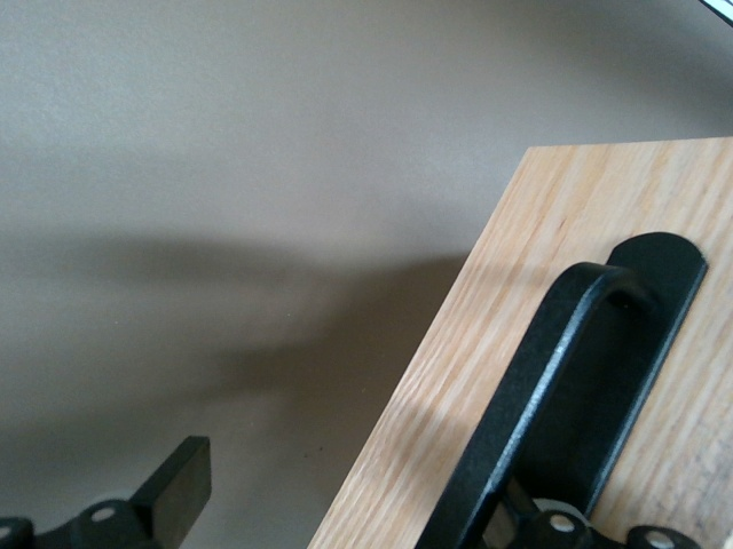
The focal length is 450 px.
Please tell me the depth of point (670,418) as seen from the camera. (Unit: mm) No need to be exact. 126 mm
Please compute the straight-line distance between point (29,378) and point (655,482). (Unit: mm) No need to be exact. 317 mm
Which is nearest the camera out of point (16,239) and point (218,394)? Point (16,239)
